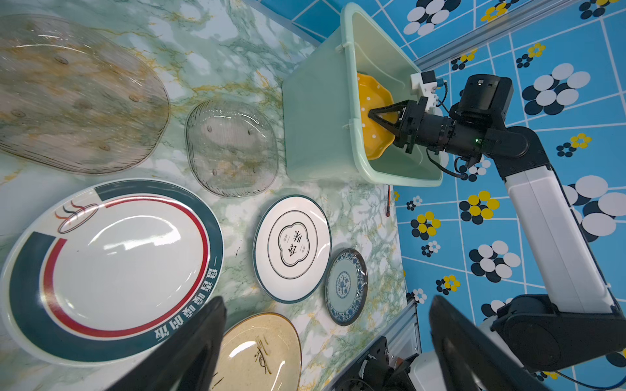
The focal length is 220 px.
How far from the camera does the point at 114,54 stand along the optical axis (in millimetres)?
268

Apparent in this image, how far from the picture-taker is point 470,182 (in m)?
0.66

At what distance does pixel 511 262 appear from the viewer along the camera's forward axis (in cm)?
59.8

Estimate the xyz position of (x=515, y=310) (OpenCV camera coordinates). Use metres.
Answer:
(0.289, 0.179, 0.329)

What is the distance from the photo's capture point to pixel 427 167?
0.53 metres

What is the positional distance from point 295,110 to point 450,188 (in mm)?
556

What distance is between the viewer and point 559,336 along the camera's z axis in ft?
0.89

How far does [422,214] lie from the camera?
2.452ft

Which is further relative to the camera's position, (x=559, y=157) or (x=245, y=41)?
(x=559, y=157)

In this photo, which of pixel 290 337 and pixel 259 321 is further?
pixel 290 337

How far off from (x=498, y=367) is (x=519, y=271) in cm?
73.0

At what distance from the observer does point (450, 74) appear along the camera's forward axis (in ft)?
2.28

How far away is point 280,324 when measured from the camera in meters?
0.36

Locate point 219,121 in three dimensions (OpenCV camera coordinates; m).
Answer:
(-0.167, -0.094, 0.351)

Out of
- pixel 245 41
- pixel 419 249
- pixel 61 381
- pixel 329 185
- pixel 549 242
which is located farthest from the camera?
pixel 419 249

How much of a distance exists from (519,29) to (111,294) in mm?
970

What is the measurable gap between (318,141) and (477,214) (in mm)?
572

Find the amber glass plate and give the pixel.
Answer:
(74, 94)
